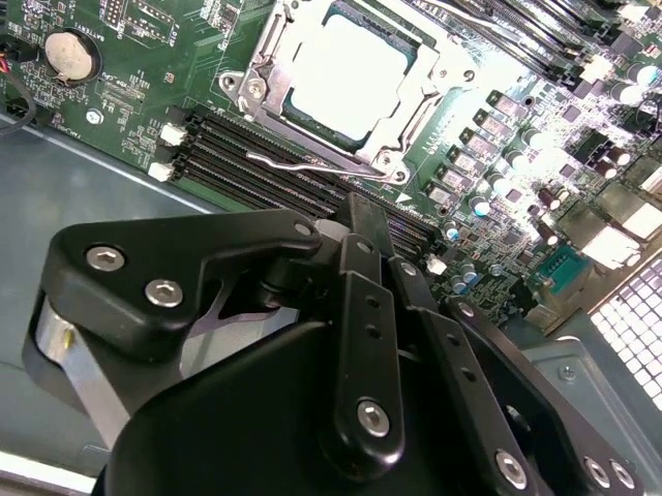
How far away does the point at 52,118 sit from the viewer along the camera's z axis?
0.200m

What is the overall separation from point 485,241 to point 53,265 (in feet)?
0.694

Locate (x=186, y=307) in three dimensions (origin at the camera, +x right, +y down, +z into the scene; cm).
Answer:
(-2.6, 1.1, 7.4)

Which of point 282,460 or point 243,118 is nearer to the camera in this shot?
point 282,460

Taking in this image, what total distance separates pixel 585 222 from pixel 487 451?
17.9cm

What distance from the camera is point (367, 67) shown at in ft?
0.584

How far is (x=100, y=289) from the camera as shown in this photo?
0.069 metres

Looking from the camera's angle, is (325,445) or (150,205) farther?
(150,205)

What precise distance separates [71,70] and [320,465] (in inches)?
7.93

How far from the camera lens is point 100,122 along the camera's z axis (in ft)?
0.659

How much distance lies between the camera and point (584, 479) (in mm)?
78

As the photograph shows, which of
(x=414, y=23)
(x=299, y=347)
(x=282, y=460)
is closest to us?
(x=282, y=460)

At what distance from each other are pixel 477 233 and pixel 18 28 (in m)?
0.244

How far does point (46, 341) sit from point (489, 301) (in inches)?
9.26

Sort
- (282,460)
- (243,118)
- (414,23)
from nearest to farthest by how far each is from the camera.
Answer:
(282,460) < (414,23) < (243,118)

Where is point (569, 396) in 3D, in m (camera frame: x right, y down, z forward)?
(0.108, 0.069, 0.183)

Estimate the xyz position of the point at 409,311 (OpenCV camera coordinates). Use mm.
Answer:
(21, 17, 106)

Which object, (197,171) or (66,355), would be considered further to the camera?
(197,171)

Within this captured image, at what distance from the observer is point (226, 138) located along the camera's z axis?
202 millimetres

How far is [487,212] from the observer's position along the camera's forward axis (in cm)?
21.3

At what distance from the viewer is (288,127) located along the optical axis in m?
0.197

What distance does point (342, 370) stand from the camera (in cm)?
7.2

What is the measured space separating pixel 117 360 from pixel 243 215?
4.8 cm
